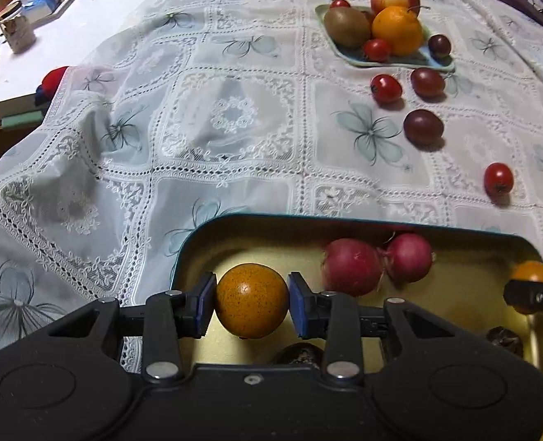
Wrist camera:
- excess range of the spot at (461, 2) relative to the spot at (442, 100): 0.223 meters
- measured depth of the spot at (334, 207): 0.229 meters
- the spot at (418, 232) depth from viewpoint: 0.208 meters
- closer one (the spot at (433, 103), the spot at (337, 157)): The spot at (337, 157)
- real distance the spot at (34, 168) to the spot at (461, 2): 0.935 meters
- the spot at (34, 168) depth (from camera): 0.199 meters
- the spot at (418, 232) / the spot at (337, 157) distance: 0.090 meters
